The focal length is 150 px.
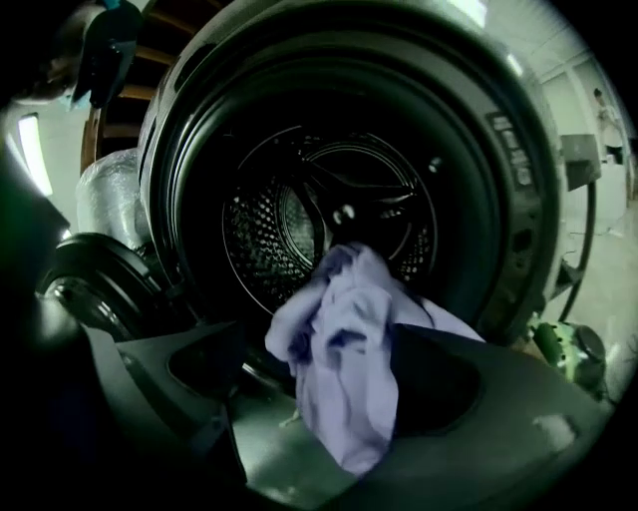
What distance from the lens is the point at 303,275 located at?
0.574 m

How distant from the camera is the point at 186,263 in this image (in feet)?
0.597

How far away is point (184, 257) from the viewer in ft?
0.586

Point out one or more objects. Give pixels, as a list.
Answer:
- drum (264, 241)
- garment (344, 364)

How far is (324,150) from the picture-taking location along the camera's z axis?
0.445 m

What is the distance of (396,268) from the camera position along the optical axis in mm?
494

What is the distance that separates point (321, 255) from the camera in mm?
568
